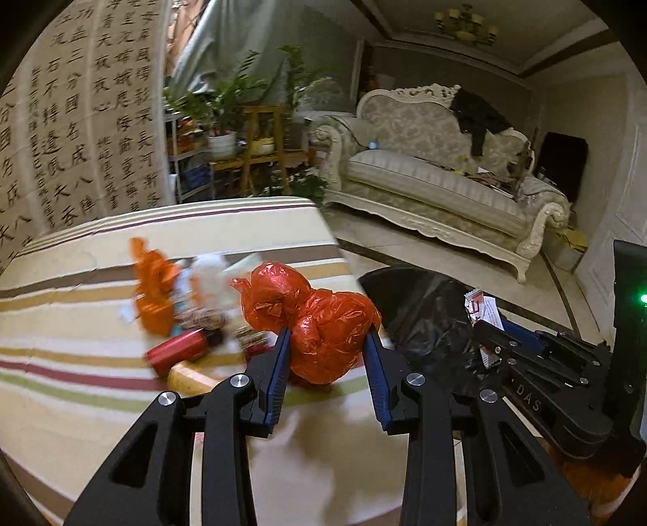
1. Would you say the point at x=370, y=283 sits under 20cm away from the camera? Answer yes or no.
No.
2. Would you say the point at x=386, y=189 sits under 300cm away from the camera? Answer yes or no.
Yes.
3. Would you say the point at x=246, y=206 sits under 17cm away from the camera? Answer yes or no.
No.
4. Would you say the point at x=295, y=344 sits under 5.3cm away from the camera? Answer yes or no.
No.
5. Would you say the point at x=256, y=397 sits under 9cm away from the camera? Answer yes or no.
Yes.
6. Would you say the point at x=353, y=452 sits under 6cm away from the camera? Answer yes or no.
No.
